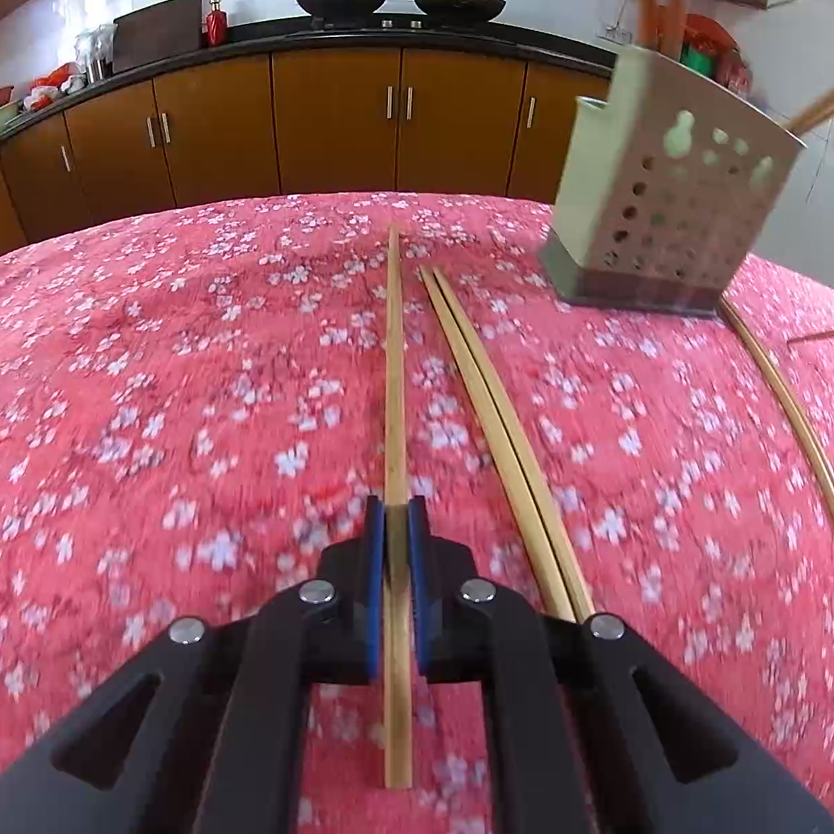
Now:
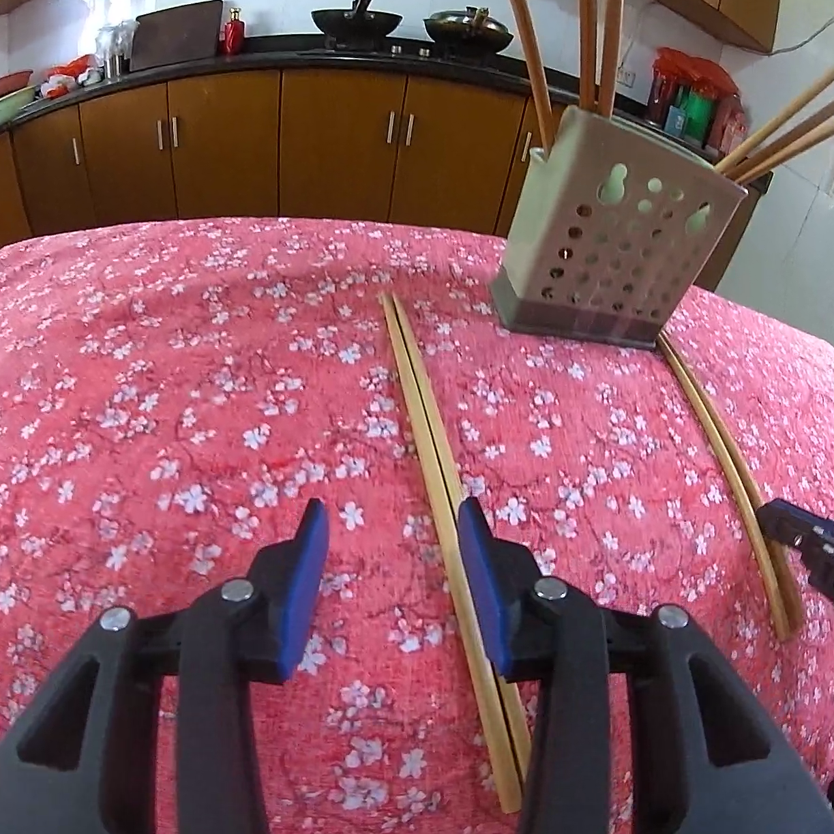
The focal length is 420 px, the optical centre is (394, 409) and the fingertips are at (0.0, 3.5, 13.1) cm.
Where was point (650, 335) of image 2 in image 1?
[712, 302]
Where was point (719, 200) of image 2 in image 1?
[780, 153]
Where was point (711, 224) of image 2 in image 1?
[773, 178]
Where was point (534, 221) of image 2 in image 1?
[592, 178]
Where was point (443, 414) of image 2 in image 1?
[518, 412]
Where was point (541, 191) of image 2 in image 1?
[598, 144]
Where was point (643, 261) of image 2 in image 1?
[708, 220]
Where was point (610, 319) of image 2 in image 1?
[674, 286]
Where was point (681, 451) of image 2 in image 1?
[762, 432]
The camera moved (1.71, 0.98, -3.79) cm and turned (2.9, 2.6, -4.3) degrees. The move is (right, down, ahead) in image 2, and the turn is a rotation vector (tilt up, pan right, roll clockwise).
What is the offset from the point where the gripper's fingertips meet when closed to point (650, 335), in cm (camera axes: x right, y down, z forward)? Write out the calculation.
Match in image 1: (712, 302)
Lens distortion: too large to triangulate
Depth by eye ≈ 26.4 cm
Right of the camera ≈ 18.9 cm
Down from the camera ≈ -5.4 cm
From the fingertips = (right, down, depth) − fingertips = (18.9, -5.4, 26.4) − (0.0, 3.5, 13.1) = (18.9, -8.9, 13.3) cm
Is that point where the fingertips would close? no
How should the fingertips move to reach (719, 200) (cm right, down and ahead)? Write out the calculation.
Match in image 1: (780, 153)
Lens distortion: too large to triangulate
Depth by eye ≈ 17.1 cm
Right of the camera ≈ 19.6 cm
Down from the camera ≈ -12.5 cm
From the fingertips = (right, down, depth) − fingertips = (19.6, -12.5, 17.1) − (0.0, 3.5, 13.1) = (19.6, -16.0, 4.0) cm
Is that point where the fingertips would close? no
